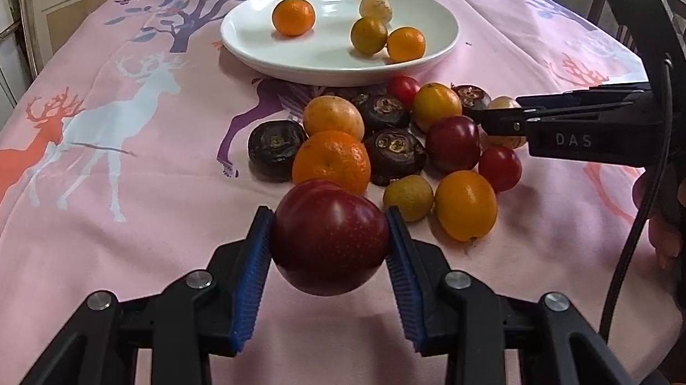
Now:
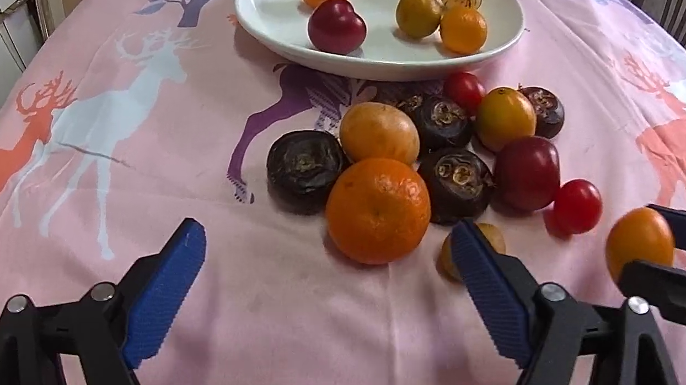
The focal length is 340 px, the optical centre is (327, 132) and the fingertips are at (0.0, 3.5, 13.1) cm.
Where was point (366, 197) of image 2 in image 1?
[319, 155]
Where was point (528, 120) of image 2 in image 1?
[453, 106]
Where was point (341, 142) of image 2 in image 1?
[303, 127]
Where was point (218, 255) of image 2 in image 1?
[209, 212]
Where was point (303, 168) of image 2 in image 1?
[275, 146]
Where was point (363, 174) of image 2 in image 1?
[317, 140]
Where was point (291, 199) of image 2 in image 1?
[267, 170]
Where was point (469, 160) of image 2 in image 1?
[403, 135]
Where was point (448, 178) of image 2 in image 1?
[385, 148]
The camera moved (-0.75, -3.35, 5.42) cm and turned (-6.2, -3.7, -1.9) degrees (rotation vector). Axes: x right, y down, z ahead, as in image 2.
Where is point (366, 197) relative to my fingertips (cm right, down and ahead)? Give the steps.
Same point in image 1: (319, 155)
Lens distortion: small
Corrected for the turn = (319, 155) rotated by (6.2, 3.7, 1.9) degrees = (341, 118)
Disparity in y = 118 - 197 = -79 px
Pixels from centre = 118 - 132 = -14 px
Depth = (focal length × move down - pixels from centre × move ahead) / disparity = (340 × (-3.35) - (-14) × 5.42) / (-79) = (-1139 - (-75.88)) / (-79) = -1063.12 / (-79) = 13.5 cm
Right of the camera = (x - centre x) × depth / focal length = (366 - 327) × 13.5 / 340 = 1.5 cm
Down from the camera = (y - centre y) × depth / focal length = (197 - 132) × 13.5 / 340 = 2.6 cm
From the fingertips = (right, down, depth) - fingertips = (1.5, 2.6, 13.5) - (0.0, 3.5, 13.1) = (1.5, -0.9, 0.4) cm
Would closing now pinch that exact spot? maybe
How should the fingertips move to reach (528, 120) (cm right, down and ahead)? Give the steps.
Same point in image 1: (453, 106)
Lens distortion: large, but it has little effect on this depth
Corrected for the turn = (453, 106) rotated by (6.2, 3.7, 1.9) degrees = (482, 72)
Disparity in y = 72 - 120 = -48 px
Pixels from centre = 72 - 132 = -60 px
Depth = (focal length × move down - pixels from centre × move ahead) / disparity = (340 × (-3.35) - (-60) × 5.42) / (-48) = (-1139 - (-325.2)) / (-48) = -813.8 / (-48) = 17.0 cm
Right of the camera ≈ 11.5 cm
Down from the camera ≈ -0.7 cm
From the fingertips = (right, down, depth) - fingertips = (11.5, -0.7, 17.0) - (0.0, 3.5, 13.1) = (11.5, -4.2, 3.9) cm
Would closing now pinch that exact spot? no
